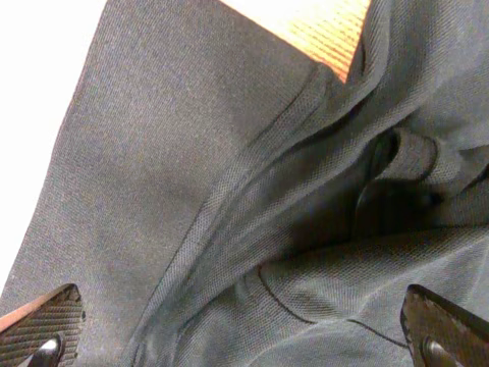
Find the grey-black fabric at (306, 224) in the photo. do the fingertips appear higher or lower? lower
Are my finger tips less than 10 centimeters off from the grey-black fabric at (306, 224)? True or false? true
